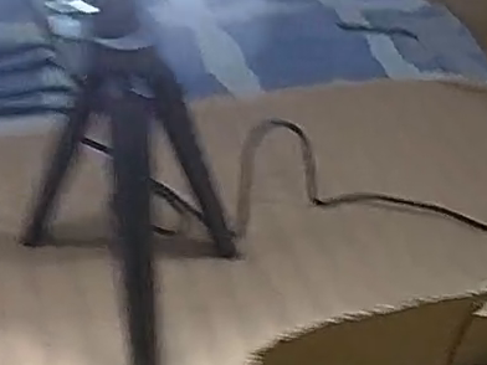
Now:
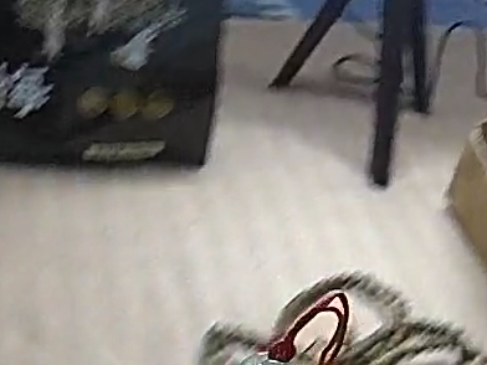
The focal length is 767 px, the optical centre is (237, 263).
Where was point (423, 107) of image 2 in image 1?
[227, 251]
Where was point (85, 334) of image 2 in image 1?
out of view
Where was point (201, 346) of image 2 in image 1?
out of view
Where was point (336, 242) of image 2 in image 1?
out of view
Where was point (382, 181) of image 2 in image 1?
out of view
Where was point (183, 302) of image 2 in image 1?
out of view
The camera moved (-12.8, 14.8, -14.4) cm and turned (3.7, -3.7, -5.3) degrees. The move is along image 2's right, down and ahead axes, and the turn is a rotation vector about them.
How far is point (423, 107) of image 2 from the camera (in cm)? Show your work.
Match in image 1: (227, 251)
Lens distortion: too large to triangulate
Depth by eye ≈ 59.6 cm
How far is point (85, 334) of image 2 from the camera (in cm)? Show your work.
Match in image 1: out of view, so can't triangulate
Depth by eye ≈ 37.9 cm
